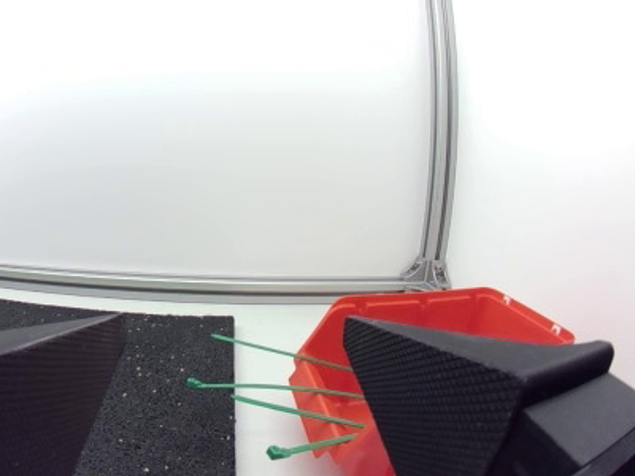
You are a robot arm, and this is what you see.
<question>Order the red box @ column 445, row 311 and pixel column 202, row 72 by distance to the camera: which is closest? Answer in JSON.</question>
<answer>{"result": "red box @ column 445, row 311"}</answer>
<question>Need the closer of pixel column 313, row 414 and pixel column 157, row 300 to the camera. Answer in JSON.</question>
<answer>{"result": "pixel column 313, row 414"}</answer>
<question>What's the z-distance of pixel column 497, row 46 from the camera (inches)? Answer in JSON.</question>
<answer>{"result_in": 18.4}</answer>
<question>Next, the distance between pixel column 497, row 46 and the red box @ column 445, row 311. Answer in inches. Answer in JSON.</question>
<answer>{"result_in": 16.5}</answer>
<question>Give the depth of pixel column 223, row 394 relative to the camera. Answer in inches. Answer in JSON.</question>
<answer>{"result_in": 13.1}</answer>
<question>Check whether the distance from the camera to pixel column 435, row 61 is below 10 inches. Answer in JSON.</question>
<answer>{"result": false}</answer>
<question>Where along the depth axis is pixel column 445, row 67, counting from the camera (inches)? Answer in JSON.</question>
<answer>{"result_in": 23.2}</answer>
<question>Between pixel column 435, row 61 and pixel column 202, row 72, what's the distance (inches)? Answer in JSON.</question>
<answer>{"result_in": 16.9}</answer>
